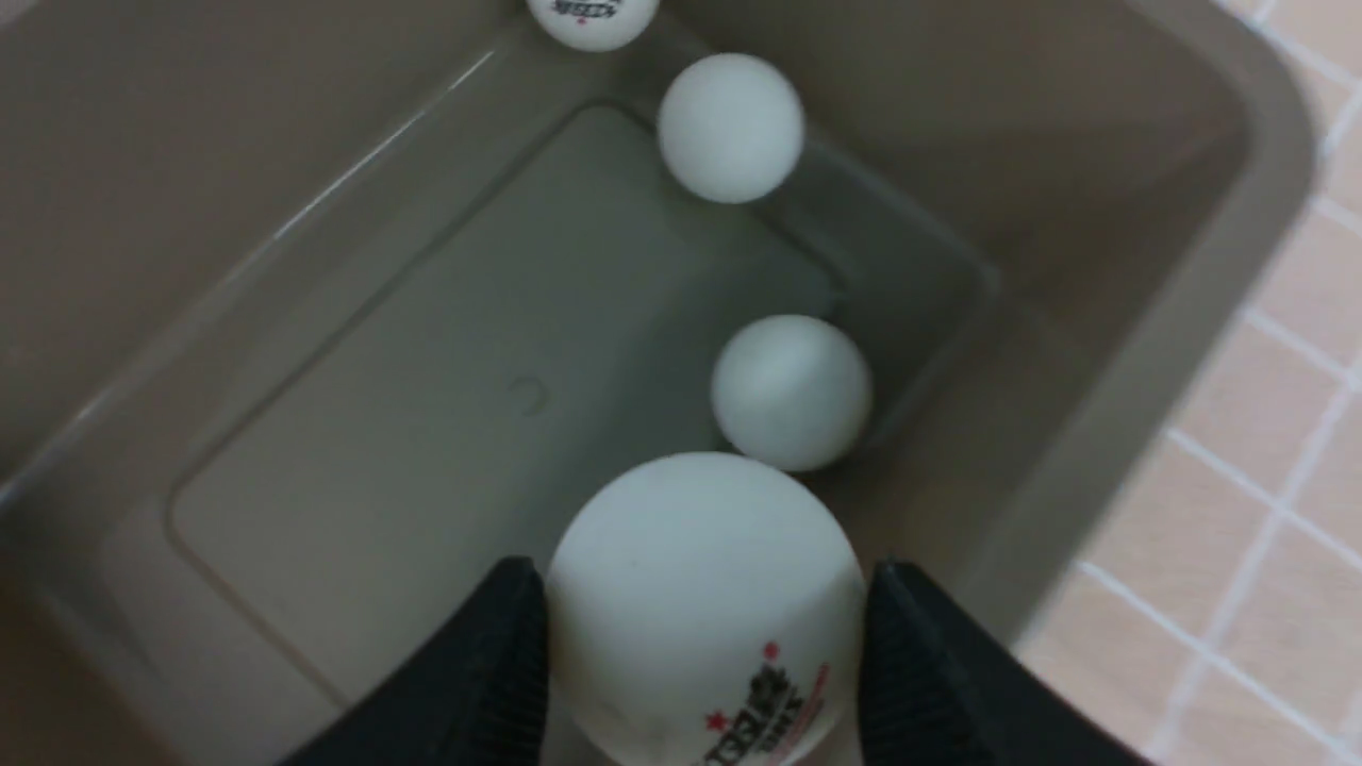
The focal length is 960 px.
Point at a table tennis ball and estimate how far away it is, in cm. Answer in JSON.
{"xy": [702, 583], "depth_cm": 10.5}
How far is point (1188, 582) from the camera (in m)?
0.26
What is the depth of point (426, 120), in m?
0.29
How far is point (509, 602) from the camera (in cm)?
10.1
